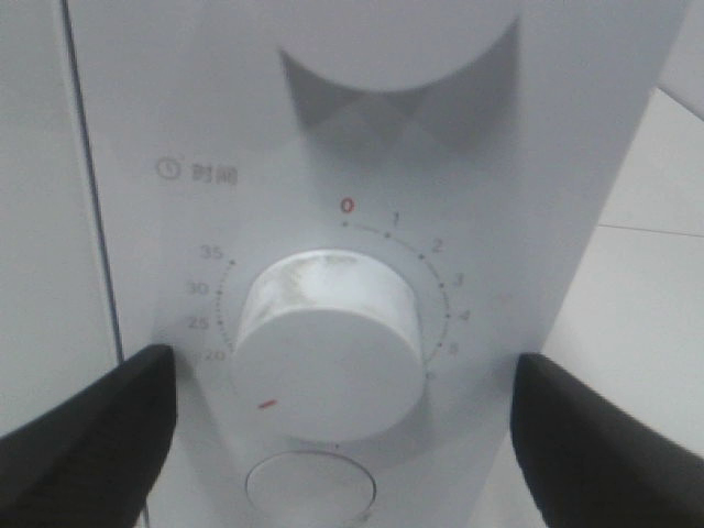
> Is the gripper pointing at the flat round white button tightly enough, meaning within 2 centimeters? Reply YES or NO.
NO
> how much further does the gripper need to advance to be level with the flat round white button
1.2 centimeters
> Is the short red dash positioned to the left or right of the gripper in this frame?
left
> What move in the plane perpendicular to the gripper's axis makes the tool tip face the red zero head-on?
0.1 centimeters left, 4.3 centimeters up
> sideways offset the white round timer dial vs gripper
0.5 centimeters left
> How much higher or lower than the tool line is the white round timer dial, as seen by the wrist camera?
1.9 centimeters up
